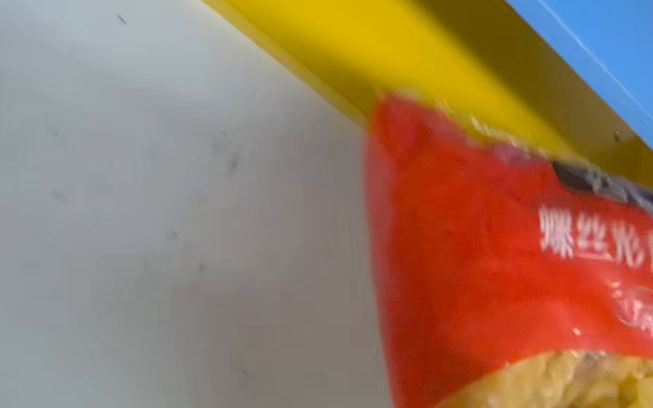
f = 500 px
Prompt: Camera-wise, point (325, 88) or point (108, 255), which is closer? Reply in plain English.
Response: point (108, 255)

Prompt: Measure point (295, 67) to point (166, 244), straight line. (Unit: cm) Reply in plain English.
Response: Close to 11.6 cm.

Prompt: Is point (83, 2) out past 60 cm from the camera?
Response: Nope.

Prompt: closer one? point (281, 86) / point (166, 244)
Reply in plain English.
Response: Point (166, 244), I think.

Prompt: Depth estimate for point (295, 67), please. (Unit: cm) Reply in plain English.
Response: Around 30.5 cm.

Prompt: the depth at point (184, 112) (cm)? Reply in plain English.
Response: Roughly 27.7 cm.

